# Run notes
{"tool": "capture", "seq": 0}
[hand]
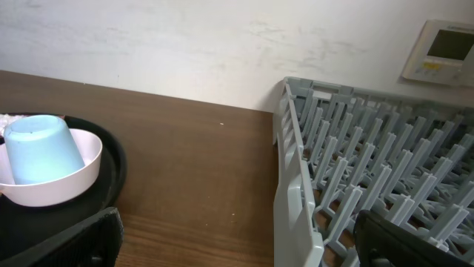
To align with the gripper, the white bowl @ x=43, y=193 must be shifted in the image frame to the right.
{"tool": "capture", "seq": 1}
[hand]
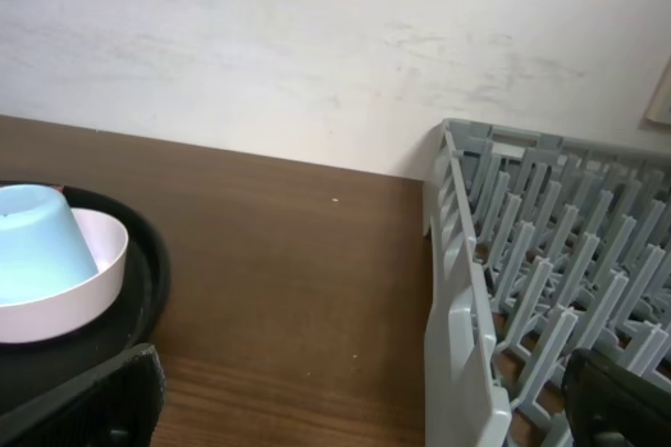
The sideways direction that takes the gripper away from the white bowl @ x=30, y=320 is right.
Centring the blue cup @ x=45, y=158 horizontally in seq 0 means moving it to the right.
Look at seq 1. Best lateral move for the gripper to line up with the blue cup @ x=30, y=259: left.
